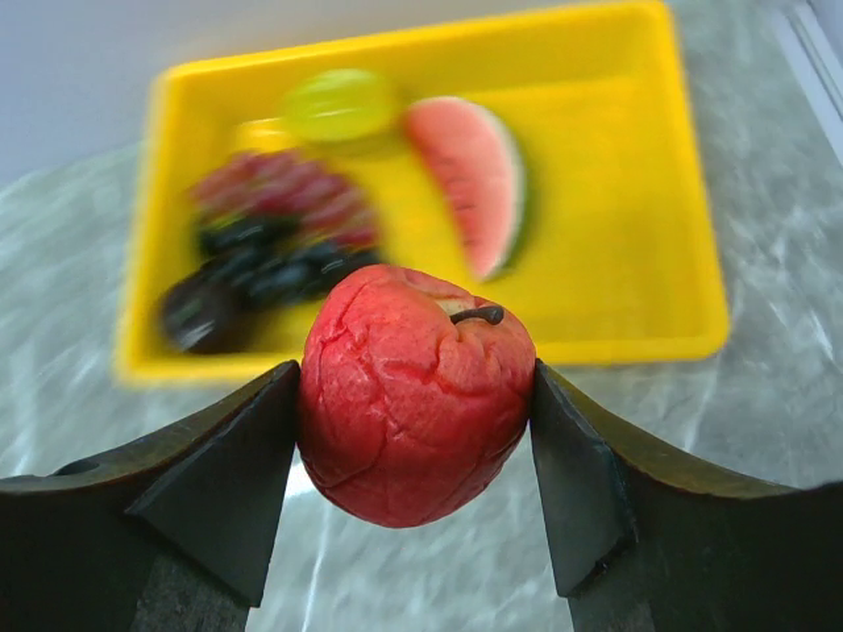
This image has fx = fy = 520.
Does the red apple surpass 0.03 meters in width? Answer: Yes.
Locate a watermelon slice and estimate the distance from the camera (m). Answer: (466,178), 0.364 meters
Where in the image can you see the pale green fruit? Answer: (340,103)
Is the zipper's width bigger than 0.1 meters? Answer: I don't see any zipper in this image.
